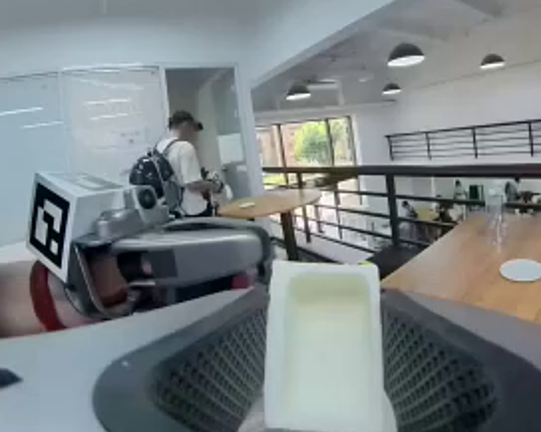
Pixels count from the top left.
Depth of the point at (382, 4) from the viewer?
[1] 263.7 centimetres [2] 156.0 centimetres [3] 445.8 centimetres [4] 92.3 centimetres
[2] 156.0 centimetres

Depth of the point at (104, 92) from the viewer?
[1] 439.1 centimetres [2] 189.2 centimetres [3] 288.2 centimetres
[3] 288.2 centimetres

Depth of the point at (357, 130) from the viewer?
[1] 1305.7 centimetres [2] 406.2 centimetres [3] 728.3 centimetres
[3] 728.3 centimetres

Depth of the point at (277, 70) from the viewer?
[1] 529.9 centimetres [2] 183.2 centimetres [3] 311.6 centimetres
[3] 311.6 centimetres

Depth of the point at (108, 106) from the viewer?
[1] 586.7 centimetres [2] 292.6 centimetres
[2] 292.6 centimetres

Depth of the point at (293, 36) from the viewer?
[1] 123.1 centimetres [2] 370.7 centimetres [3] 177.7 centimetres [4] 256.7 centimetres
[4] 256.7 centimetres

